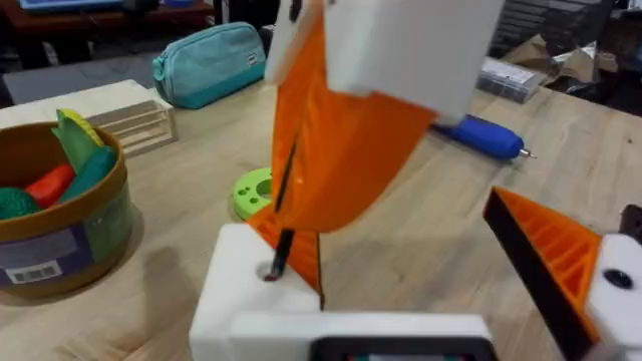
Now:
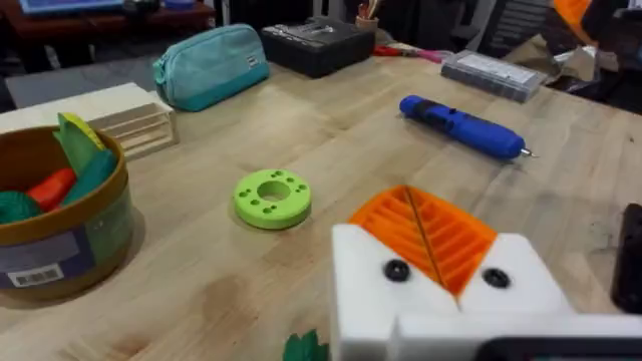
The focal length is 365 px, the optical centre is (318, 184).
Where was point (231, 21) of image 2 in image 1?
[230, 19]
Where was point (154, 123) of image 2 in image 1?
[154, 121]
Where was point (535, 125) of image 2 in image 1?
[534, 126]
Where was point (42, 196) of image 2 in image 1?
[40, 192]
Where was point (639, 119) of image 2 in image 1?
[638, 121]
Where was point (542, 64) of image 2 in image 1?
[541, 65]
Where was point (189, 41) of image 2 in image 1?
[188, 39]
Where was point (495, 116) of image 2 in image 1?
[494, 116]
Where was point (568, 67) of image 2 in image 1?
[567, 68]
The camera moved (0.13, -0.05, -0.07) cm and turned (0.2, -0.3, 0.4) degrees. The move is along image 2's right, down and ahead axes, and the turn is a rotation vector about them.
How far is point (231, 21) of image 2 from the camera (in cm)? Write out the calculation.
In image 1: (230, 19)
Lens distortion: small
Without the rotation = (230, 19) rotated by (-0.2, 0.3, -0.4) degrees = (231, 21)
Shift in x = 231 - 231 = 0 px, too small to triangulate
Depth ≈ 264.2 cm
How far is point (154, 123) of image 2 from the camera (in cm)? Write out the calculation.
In image 1: (154, 121)
Lens distortion: small
Without the rotation = (154, 121) rotated by (-0.2, 0.3, -0.4) degrees = (156, 124)
Shift in x = 156 - 154 = 2 px, too small to triangulate
Depth ≈ 48.6 cm
